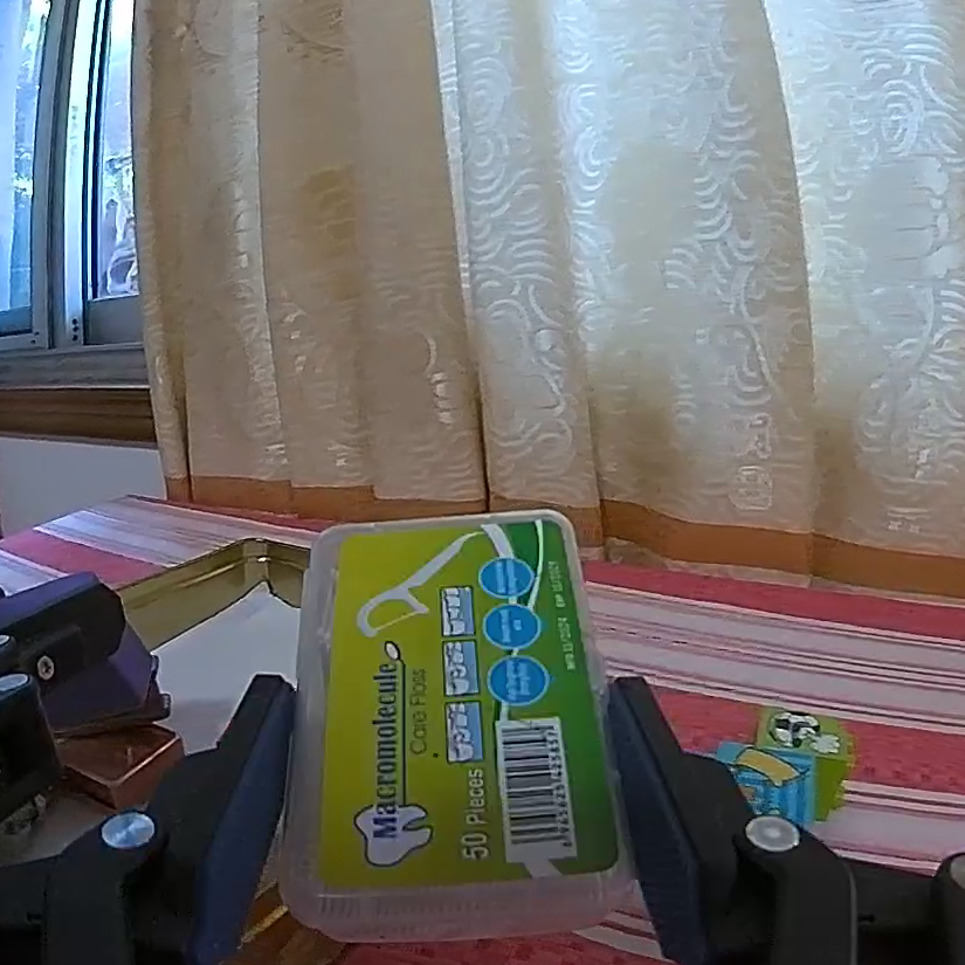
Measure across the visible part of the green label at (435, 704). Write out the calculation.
Physical size ≈ 4.3 cm
Endpoints: (328, 714), (598, 691)
Size in the image = √((598 − 328)² + (714 − 691)²) = 271 px
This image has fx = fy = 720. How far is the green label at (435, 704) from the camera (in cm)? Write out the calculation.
Distance from the camera = focal length × physical size / size in the image = 720 × 4.3 / 271 = 11.4 cm
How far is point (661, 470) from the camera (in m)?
0.50
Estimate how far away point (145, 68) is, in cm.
54.9
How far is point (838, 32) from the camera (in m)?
0.35
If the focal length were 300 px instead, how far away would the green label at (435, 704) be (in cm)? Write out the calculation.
Distance from the camera = focal length × physical size / size in the image = 300 × 4.3 / 271 = 4.8 cm
